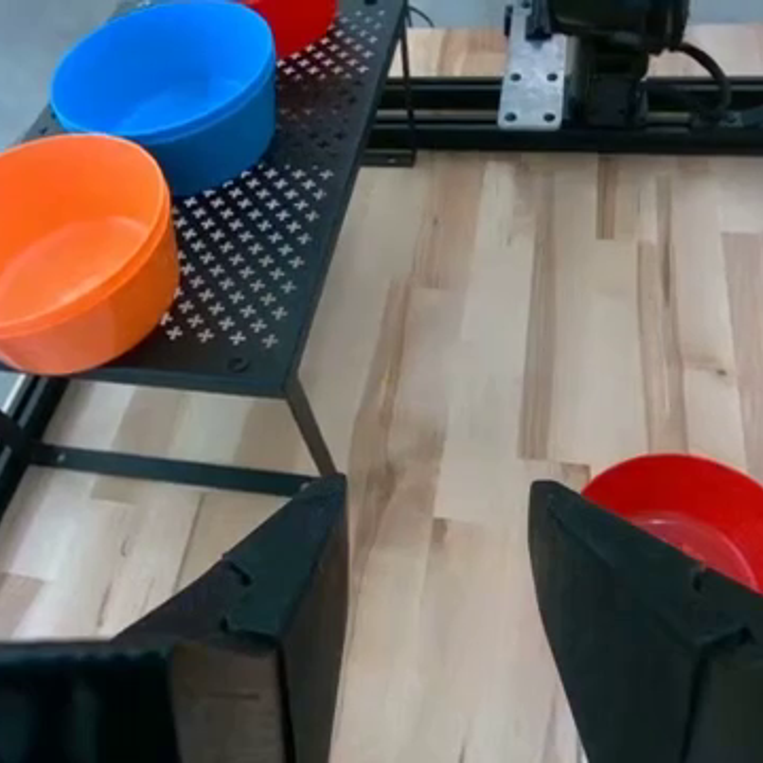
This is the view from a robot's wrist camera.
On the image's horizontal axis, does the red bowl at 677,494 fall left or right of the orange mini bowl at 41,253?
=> right
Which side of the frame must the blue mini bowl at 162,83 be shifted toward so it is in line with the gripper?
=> right
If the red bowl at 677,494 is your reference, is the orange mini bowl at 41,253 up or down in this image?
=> up
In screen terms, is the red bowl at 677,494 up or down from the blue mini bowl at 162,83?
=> down
